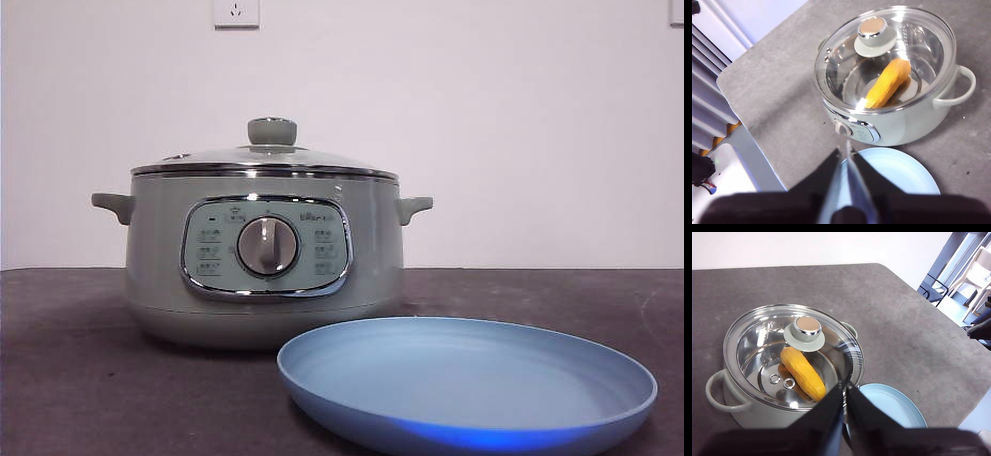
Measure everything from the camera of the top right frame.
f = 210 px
direct distance the yellow-orange corn at (887,83)–the steamer at (902,126) (mm) = 95
direct distance the point at (968,145)–the point at (815,178) (mm) = 359
direct distance the point at (768,125)–the point at (800,164) (mm) = 153
direct distance the point at (844,84)–the point at (727,59) (mm) = 1202
camera depth of the yellow-orange corn at (887,83) (mm) = 387
farther from lens, the steamer at (902,126) or the point at (768,125) = point at (768,125)
closer to camera (the point at (800,164) vs the point at (780,89)) = point at (800,164)
nearest pick (the point at (968,145), the point at (727,59)) = point at (968,145)
